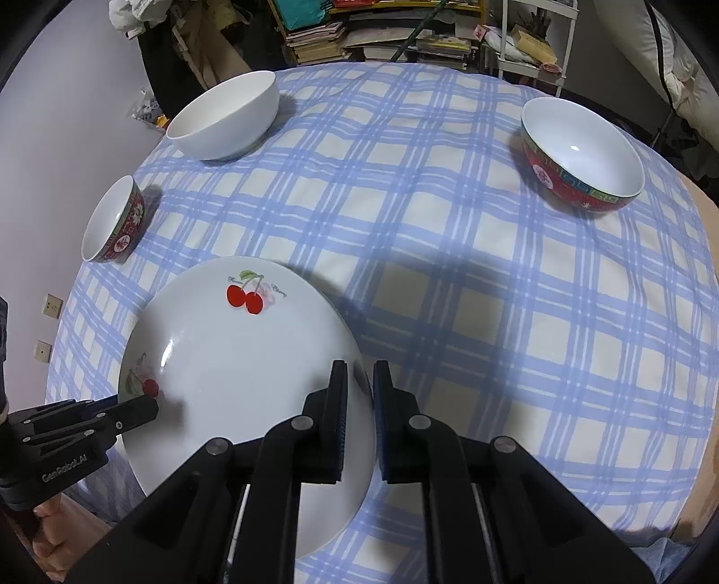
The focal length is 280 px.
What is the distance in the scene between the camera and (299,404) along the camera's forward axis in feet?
0.49

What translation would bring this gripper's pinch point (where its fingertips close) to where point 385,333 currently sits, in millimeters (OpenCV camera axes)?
(15, -16, 34)

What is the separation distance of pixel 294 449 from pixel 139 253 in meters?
0.30

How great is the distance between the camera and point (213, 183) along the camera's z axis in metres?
0.24

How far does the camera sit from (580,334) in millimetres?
136

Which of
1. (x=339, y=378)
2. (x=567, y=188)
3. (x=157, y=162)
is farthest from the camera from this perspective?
(x=157, y=162)

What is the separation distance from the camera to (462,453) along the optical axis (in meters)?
0.06

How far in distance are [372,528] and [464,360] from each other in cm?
12.1

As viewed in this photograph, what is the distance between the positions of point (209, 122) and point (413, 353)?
13.71 inches

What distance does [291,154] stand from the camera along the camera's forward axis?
22.0cm

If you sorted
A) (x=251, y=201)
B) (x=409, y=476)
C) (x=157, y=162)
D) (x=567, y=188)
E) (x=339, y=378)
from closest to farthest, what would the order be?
(x=409, y=476), (x=339, y=378), (x=567, y=188), (x=251, y=201), (x=157, y=162)

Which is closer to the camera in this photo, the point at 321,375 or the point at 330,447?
the point at 330,447

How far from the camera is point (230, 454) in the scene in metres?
0.06

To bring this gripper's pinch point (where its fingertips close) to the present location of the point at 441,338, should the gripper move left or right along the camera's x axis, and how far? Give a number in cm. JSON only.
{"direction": "right", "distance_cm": 4.8}

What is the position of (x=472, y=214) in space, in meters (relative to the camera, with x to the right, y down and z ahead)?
(0.078, -0.057, 0.174)

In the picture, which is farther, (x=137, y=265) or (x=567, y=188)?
(x=137, y=265)

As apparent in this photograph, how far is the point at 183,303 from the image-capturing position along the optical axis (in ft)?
0.55

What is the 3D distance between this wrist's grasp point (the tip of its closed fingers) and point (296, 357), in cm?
4.4

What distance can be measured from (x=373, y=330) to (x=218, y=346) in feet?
0.34

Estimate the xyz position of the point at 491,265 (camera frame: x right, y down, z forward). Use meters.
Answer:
(0.086, -0.021, 0.164)

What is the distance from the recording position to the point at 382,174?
0.20 m

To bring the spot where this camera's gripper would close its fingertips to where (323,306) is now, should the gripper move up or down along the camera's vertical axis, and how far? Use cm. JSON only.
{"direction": "up", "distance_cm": 3.2}

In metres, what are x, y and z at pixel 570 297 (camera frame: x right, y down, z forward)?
(0.141, 0.000, 0.145)

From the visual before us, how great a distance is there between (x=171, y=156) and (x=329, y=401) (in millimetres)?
407

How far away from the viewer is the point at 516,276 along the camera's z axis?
0.520ft

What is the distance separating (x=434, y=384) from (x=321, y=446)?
0.314 ft

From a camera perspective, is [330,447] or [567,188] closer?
[330,447]
